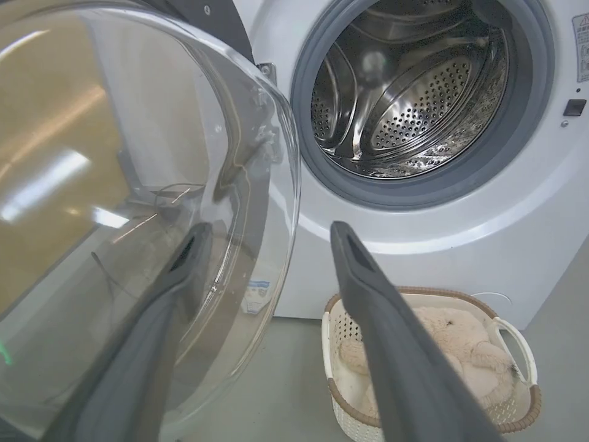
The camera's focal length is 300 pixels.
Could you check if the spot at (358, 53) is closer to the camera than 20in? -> no
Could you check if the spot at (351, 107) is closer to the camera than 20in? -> no
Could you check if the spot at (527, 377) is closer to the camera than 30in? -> yes
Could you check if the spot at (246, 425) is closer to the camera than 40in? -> yes
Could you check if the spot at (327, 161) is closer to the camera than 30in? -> yes
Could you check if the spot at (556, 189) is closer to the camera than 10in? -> no
